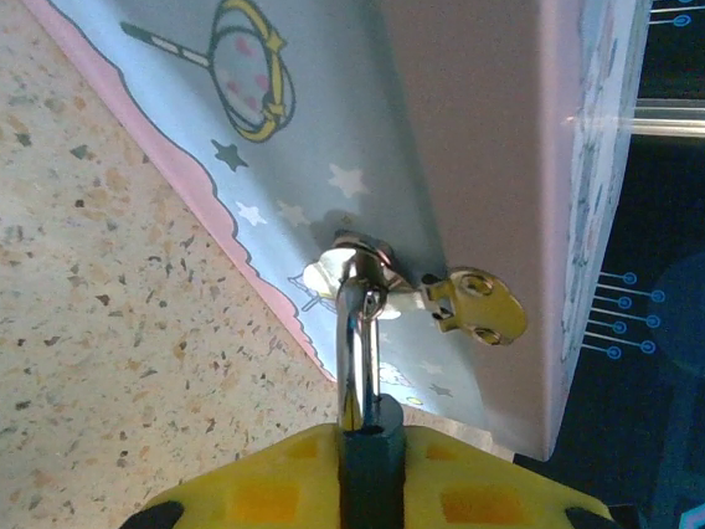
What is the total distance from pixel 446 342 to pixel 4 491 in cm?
8.2

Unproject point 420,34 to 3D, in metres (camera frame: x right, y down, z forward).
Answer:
(0.006, -0.020, 0.042)

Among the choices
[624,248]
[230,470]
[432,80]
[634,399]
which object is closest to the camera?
[432,80]

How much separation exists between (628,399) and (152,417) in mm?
692

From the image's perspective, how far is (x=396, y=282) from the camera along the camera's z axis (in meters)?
0.080

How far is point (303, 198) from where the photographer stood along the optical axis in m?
0.075

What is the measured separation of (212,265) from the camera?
11.3 cm

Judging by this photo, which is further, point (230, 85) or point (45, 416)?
point (45, 416)

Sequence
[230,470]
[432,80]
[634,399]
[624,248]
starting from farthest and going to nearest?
1. [624,248]
2. [634,399]
3. [230,470]
4. [432,80]

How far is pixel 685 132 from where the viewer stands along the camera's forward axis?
69.7 cm

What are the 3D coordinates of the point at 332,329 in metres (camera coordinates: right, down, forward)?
(-0.005, 0.016, 0.122)

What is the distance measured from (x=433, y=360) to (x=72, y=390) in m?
0.072

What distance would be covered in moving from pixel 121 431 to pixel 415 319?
0.064 metres

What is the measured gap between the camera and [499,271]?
6.4cm

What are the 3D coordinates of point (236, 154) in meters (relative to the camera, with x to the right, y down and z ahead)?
(-0.018, -0.017, 0.075)

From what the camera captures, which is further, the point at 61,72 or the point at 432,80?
the point at 61,72

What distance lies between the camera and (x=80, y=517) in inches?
3.71

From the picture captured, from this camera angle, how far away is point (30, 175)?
0.077 meters

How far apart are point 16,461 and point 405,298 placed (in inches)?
2.83

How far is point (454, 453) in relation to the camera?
7.7cm

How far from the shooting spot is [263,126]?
6.6cm

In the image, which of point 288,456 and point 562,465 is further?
point 562,465

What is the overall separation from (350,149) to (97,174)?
0.169 ft
